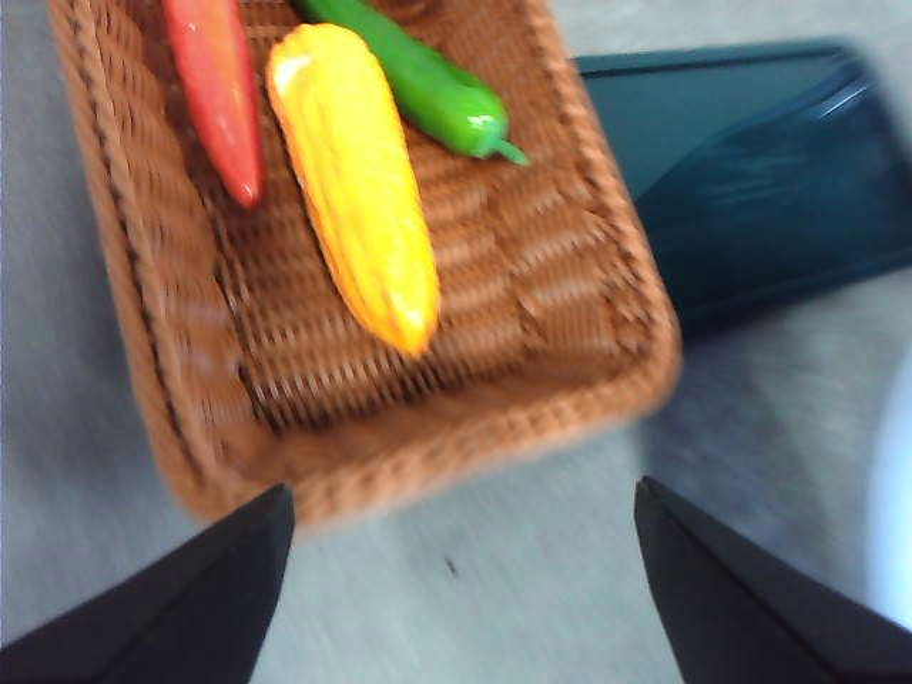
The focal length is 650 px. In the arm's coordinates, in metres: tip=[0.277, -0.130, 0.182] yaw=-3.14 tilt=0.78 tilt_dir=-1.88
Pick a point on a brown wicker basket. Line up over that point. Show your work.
Brown wicker basket: at (261, 384)
Where the gripper would land: (358, 551)
Error right in the image ≈ -0.045 m
Error up in the image ≈ 0.063 m
Image right, in the arm's axes = (cos(yaw), sin(yaw)) = (cos(-3.14), sin(-3.14)) = (-1.000, -0.002)
Image up, in the arm's axes = (-sin(yaw), cos(yaw)) = (0.002, -1.000)
Move = error right * image right + error up * image up = -0.045 * (-1.000, -0.002) + 0.063 * (0.002, -1.000) = (0.045, -0.063) m
New position = tip + move = (0.277, -0.130) + (0.045, -0.063) = (0.322, -0.193) m
Distance to move = sqrt(0.045^2 + (-0.063)^2) = 0.077 m
Already lined up (within 0.02 m)? 0.077 >= 0.02, so no
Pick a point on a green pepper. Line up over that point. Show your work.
Green pepper: at (442, 99)
Where the gripper would land: (358, 551)
Error right in the image ≈ 0.019 m
Error up in the image ≈ 0.190 m
Image right, in the arm's axes = (cos(yaw), sin(yaw)) = (cos(-3.14), sin(-3.14)) = (-1.000, -0.002)
Image up, in the arm's axes = (-sin(yaw), cos(yaw)) = (0.002, -1.000)
Move = error right * image right + error up * image up = 0.019 * (-1.000, -0.002) + 0.190 * (0.002, -1.000) = (-0.019, -0.190) m
New position = tip + move = (0.277, -0.130) + (-0.019, -0.190) = (0.258, -0.320) m
Distance to move = sqrt((-0.019)^2 + (-0.190)^2) = 0.191 m
Already lined up (within 0.02 m)? 0.191 >= 0.02, so no
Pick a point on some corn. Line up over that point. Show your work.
Corn: at (331, 99)
Where the gripper would land: (358, 551)
Error right in the image ≈ -0.030 m
Error up in the image ≈ 0.166 m
Image right, in the arm's axes = (cos(yaw), sin(yaw)) = (cos(-3.14), sin(-3.14)) = (-1.000, -0.002)
Image up, in the arm's axes = (-sin(yaw), cos(yaw)) = (0.002, -1.000)
Move = error right * image right + error up * image up = -0.030 * (-1.000, -0.002) + 0.166 * (0.002, -1.000) = (0.030, -0.166) m
New position = tip + move = (0.277, -0.130) + (0.030, -0.166) = (0.307, -0.296) m
Distance to move = sqrt(0.030^2 + (-0.166)^2) = 0.169 m
Already lined up (within 0.02 m)? 0.169 >= 0.02, so no
